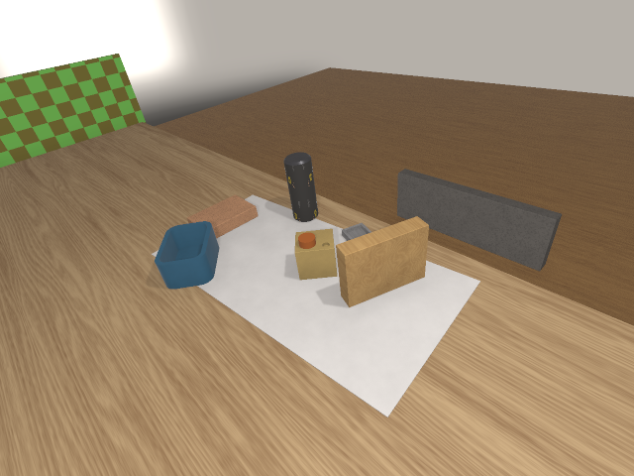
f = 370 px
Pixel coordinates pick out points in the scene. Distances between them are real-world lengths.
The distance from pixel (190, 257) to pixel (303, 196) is 24.3 cm.
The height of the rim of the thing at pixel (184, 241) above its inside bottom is 4.6 cm.
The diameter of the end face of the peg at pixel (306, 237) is 2.8 cm.
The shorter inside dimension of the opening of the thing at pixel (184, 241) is 7.0 cm.
